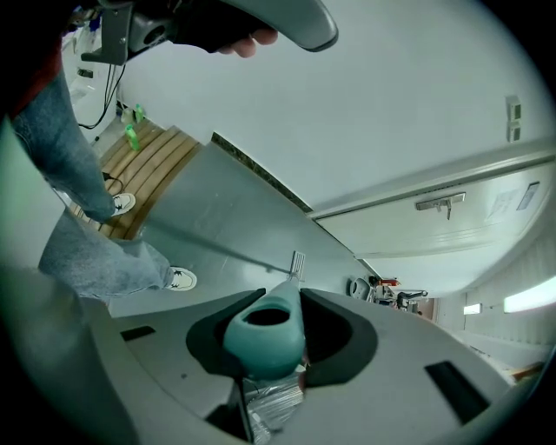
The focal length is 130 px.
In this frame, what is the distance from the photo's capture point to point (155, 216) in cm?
52.6
